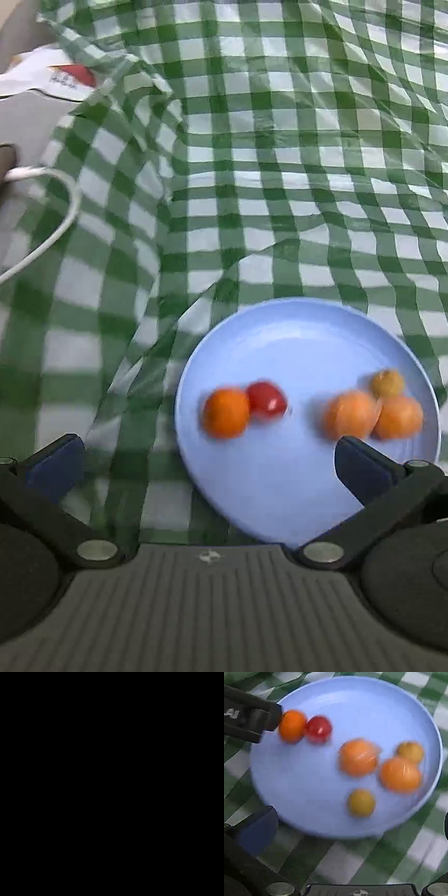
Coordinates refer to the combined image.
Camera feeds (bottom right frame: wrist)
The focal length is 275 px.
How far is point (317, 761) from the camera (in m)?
0.29
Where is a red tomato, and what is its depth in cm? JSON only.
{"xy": [318, 729], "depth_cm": 28.7}
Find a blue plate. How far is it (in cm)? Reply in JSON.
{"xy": [364, 695], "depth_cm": 33.1}
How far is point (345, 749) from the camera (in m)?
0.27
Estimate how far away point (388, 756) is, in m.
0.29
